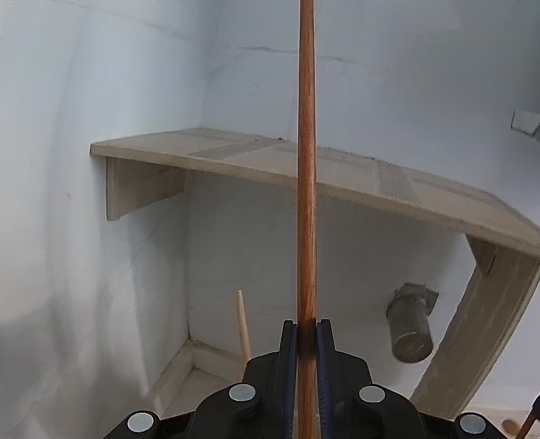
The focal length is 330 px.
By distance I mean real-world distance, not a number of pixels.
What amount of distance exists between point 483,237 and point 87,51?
0.244m

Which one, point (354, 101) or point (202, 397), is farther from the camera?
point (202, 397)

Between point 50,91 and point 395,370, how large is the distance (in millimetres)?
418

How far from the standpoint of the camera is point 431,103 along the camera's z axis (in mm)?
250

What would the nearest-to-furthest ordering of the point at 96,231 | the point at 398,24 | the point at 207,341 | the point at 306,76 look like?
the point at 306,76, the point at 96,231, the point at 398,24, the point at 207,341

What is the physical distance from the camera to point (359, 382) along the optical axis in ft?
0.258

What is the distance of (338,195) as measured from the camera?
0.496 ft

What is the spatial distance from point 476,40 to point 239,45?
220 mm

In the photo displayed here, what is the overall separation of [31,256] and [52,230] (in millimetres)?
21

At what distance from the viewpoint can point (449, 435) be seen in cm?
5.5

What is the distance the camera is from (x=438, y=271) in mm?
291

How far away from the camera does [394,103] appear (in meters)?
0.260

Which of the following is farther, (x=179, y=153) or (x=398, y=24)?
(x=398, y=24)

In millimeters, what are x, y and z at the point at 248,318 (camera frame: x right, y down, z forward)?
(-26, 115, 371)

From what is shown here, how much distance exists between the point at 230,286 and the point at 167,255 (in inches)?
3.30

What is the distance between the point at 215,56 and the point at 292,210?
17.3 centimetres

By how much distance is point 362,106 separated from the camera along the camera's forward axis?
0.270 m

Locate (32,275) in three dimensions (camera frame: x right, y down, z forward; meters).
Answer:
(-0.143, 0.028, 0.155)

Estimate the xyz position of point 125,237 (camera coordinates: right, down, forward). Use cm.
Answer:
(-11.7, 1.2, 24.8)

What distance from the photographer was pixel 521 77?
21.3 centimetres

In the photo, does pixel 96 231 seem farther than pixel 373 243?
No

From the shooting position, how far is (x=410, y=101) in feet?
0.838

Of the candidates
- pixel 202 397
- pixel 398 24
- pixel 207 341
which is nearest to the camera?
pixel 398 24
